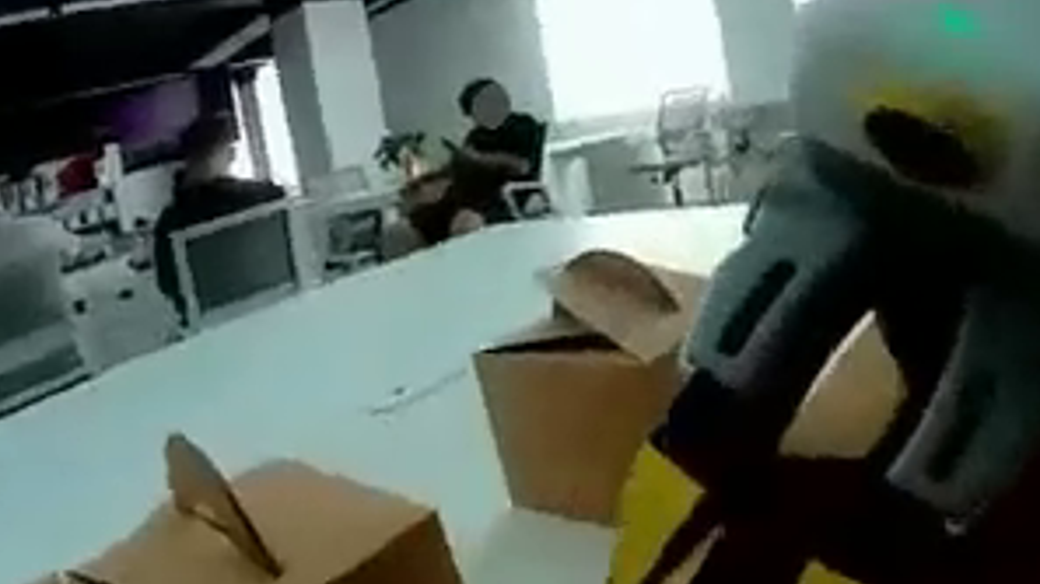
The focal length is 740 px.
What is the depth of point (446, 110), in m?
5.629
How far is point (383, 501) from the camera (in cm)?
20.4
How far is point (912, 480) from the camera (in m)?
0.153
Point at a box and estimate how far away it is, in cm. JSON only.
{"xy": [579, 382], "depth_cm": 30.9}
